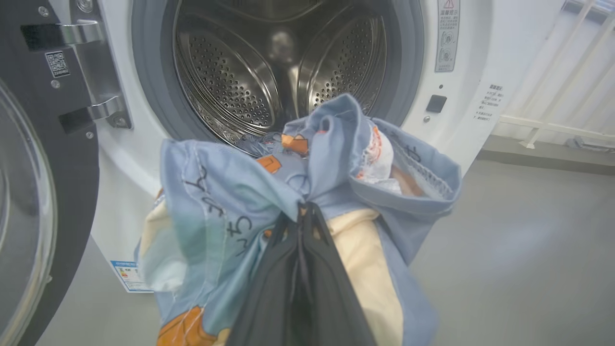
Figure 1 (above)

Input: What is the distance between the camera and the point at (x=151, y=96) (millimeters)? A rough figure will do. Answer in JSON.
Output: {"value_mm": 266}
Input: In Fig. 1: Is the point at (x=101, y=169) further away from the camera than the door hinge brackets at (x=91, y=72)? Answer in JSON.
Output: {"value": true}
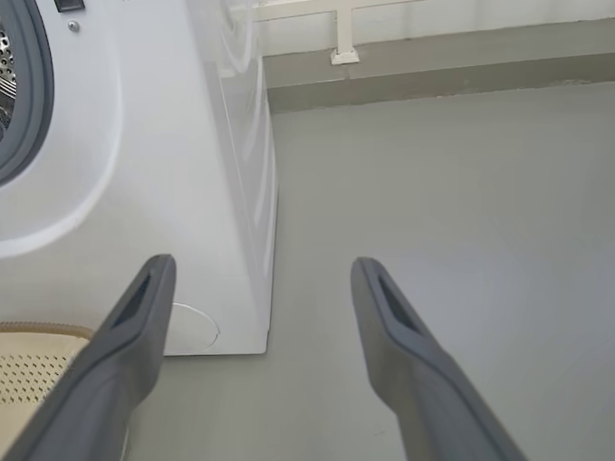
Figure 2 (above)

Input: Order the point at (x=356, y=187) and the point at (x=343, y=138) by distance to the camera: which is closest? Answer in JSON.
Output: {"value": "point at (x=356, y=187)"}
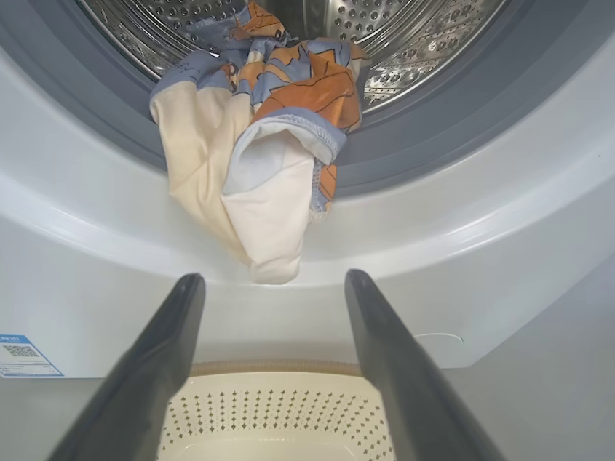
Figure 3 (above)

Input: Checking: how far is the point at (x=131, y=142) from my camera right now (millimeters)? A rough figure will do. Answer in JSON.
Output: {"value_mm": 196}
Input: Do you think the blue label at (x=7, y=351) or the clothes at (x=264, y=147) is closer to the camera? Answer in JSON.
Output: {"value": "clothes"}
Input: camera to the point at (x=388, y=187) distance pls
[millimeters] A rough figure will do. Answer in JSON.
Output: {"value_mm": 240}
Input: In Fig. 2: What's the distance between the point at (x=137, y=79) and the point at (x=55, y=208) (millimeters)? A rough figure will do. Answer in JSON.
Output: {"value_mm": 189}
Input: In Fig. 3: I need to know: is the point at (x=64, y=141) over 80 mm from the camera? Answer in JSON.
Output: {"value": true}
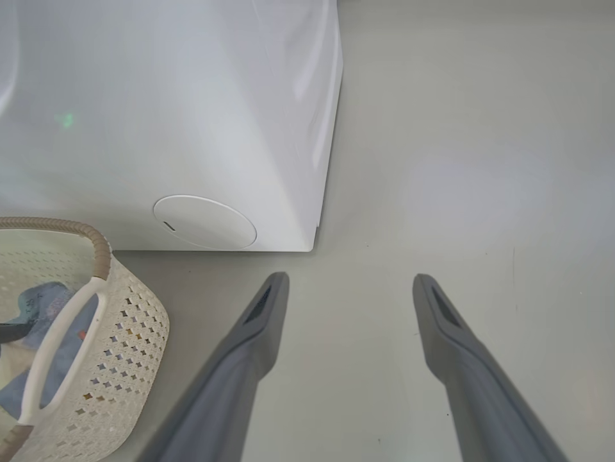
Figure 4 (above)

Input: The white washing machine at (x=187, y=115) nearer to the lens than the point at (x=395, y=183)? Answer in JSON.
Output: {"value": true}
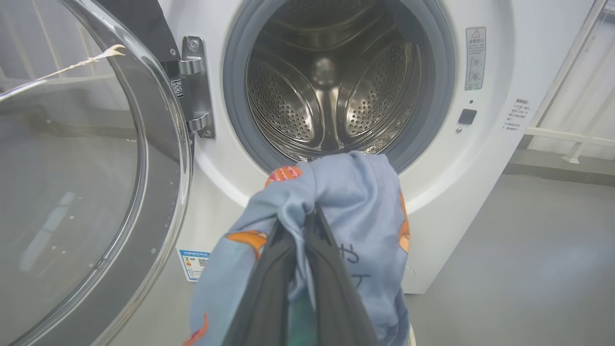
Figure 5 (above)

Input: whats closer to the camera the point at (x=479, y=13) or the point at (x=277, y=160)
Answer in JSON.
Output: {"value": "point at (x=479, y=13)"}
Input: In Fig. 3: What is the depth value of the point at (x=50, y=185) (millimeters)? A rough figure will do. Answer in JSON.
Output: {"value_mm": 206}
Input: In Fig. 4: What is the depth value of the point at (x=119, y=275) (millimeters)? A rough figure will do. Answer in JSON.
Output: {"value_mm": 295}
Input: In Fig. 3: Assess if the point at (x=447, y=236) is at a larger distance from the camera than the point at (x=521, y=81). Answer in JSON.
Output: {"value": true}
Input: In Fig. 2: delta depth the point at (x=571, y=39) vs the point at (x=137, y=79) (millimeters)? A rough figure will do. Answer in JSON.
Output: {"value_mm": 795}
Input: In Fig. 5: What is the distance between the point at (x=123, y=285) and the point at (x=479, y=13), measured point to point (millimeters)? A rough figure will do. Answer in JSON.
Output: {"value_mm": 476}
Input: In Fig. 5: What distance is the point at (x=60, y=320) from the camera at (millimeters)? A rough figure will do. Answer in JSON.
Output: {"value_mm": 168}
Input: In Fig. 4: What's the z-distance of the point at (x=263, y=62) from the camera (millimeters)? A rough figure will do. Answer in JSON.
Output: {"value_mm": 220}
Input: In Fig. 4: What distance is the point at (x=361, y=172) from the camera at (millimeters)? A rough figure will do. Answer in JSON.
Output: {"value_mm": 451}
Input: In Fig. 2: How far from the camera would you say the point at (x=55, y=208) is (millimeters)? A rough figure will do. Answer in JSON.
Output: {"value_mm": 430}
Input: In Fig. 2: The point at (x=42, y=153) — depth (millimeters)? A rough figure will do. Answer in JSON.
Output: {"value_mm": 394}
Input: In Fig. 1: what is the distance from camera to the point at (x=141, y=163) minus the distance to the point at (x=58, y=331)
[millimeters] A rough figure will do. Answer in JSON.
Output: {"value_mm": -83}
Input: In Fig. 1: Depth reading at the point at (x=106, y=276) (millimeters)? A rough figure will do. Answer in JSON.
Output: {"value_mm": 483}
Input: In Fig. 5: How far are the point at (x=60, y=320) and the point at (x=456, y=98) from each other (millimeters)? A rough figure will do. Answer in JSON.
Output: {"value_mm": 497}
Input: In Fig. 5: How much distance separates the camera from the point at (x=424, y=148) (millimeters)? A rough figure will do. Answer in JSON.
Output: {"value_mm": 381}
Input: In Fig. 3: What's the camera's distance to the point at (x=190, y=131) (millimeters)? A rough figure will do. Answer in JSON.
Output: {"value_mm": 196}
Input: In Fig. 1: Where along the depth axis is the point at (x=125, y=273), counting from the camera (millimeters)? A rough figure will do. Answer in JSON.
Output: {"value_mm": 416}
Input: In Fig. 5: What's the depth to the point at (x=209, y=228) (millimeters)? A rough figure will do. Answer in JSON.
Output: {"value_mm": 443}
